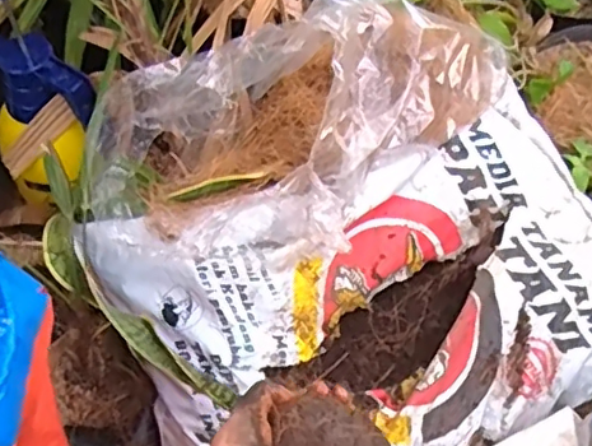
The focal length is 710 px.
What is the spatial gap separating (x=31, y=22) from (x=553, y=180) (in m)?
0.590

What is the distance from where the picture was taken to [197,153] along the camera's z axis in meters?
0.657

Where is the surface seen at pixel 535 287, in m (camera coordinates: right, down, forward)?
(0.226, 0.060, 0.679)

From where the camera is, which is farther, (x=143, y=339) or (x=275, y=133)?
(x=275, y=133)

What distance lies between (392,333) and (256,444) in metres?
0.316

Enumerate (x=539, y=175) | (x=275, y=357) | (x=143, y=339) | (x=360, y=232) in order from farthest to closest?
(x=539, y=175), (x=360, y=232), (x=275, y=357), (x=143, y=339)

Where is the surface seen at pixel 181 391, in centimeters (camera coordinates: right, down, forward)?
(-9.7, 14.2, 61.1)

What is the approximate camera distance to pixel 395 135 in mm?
641

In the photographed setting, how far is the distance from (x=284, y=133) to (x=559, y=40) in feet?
1.411

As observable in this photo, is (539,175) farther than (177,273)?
Yes

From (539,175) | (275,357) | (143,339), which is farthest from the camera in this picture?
(539,175)

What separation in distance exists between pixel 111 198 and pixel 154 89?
102 millimetres

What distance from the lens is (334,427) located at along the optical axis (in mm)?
399

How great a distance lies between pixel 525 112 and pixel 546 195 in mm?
129

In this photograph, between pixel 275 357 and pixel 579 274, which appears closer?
pixel 275 357

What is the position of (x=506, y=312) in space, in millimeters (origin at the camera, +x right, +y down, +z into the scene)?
(193, 82, 662)

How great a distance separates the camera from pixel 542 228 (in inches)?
27.60

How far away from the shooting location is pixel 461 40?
2.225 ft

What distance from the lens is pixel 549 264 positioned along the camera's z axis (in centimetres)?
68.6

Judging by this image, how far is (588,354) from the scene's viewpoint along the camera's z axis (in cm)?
67.2

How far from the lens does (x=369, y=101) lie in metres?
0.632

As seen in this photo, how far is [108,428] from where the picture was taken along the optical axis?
0.651 m

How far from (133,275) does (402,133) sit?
0.273 m
